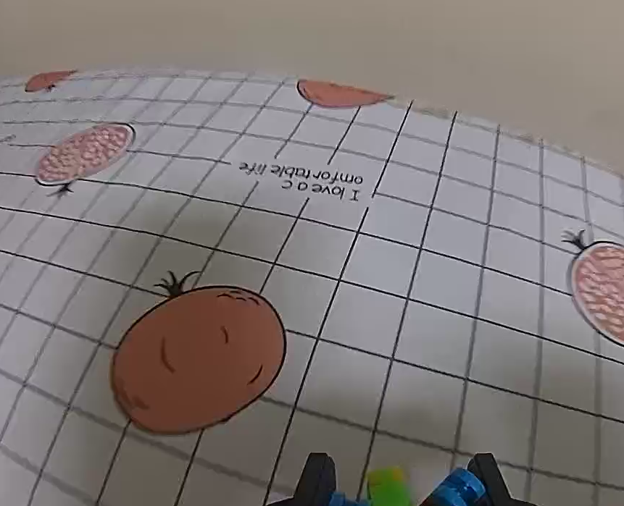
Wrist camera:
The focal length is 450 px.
The camera is separated from the point at (401, 405) by 0.145m.
The distance between the lens and the point at (369, 192) is 0.215m.
From the viewpoint of this photo, the point at (611, 454) is 0.126m away.
The straight-line distance between the point at (611, 454) and the point at (407, 424) is 0.082m.
The camera depth at the point at (372, 369) is 0.154m.
